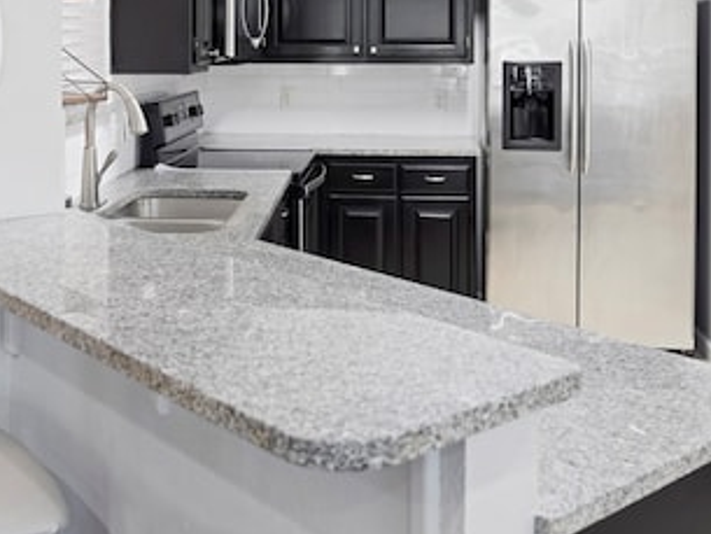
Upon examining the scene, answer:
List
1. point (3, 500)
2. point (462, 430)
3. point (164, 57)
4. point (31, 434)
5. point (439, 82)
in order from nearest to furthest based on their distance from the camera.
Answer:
point (462, 430)
point (3, 500)
point (31, 434)
point (164, 57)
point (439, 82)

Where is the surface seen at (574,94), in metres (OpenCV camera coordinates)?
(0.97, -0.77, 5.43)

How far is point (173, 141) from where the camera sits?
5.08 meters

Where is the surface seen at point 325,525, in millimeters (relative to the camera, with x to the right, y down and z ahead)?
(-32, 272, 1262)

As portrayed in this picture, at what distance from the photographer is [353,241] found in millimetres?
5699

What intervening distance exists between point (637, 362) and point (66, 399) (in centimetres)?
87

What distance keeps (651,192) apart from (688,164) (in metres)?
0.20

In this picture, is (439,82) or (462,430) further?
(439,82)

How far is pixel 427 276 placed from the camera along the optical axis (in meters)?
5.74

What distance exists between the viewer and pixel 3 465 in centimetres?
171

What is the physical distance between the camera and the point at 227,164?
5106 mm

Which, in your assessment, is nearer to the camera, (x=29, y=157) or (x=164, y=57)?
(x=29, y=157)

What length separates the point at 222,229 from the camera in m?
3.30

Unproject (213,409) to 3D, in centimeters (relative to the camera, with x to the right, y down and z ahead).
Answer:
(-12, 12, 101)

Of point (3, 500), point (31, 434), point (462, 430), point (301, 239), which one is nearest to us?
point (462, 430)

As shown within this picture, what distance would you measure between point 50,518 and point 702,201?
4535 millimetres

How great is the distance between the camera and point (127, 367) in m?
1.16

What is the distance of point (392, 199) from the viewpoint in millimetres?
5691

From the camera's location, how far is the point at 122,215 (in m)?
3.67

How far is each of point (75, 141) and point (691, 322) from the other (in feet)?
9.72

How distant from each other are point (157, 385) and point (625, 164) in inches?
182

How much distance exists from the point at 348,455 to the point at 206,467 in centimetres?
62

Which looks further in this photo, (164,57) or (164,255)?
(164,57)
